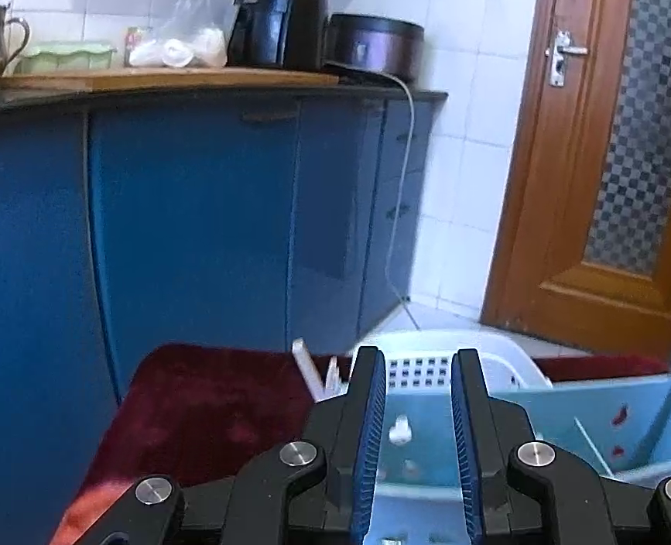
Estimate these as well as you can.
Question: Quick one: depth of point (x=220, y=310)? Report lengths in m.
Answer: Around 0.866 meters.

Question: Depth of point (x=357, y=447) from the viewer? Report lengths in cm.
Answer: Around 8.5 centimeters.

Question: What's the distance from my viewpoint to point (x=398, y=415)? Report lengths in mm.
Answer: Around 210 millimeters.

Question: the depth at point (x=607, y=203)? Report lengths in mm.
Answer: Around 1319 millimeters.

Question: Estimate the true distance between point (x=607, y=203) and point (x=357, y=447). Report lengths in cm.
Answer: Around 151.4 centimeters.

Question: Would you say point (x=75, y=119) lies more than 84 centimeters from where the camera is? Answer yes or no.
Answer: No.

